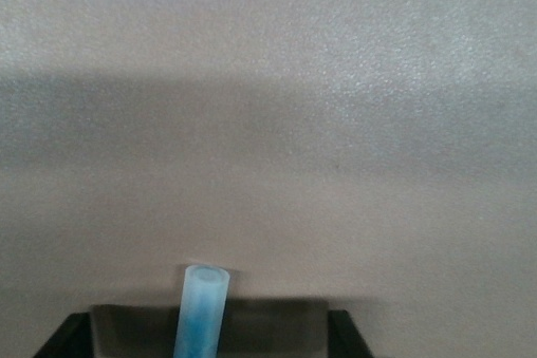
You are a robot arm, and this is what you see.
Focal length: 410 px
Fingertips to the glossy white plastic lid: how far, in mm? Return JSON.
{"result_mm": null}

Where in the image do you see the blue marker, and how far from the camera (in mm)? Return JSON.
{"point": [198, 338], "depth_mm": 139}

